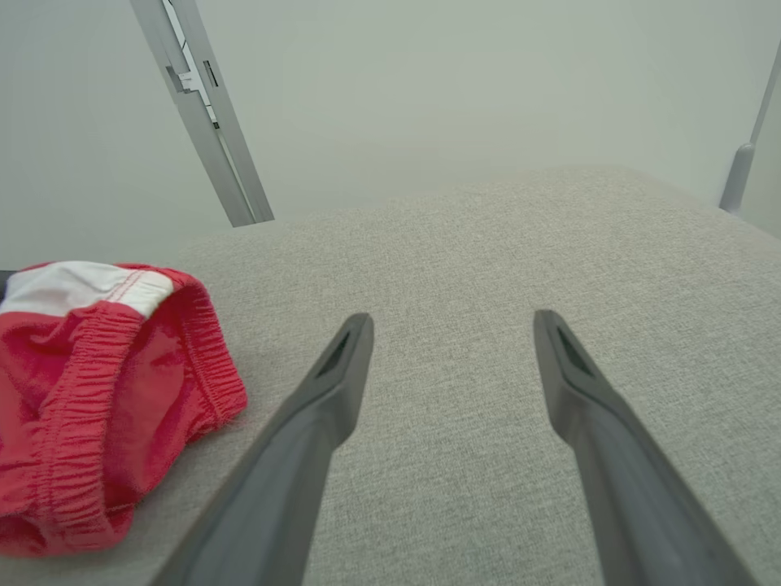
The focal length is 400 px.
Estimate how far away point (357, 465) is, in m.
0.182
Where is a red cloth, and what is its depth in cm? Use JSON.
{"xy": [71, 393], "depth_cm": 14.0}
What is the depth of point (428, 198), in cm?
42.4
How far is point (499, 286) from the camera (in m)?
0.276
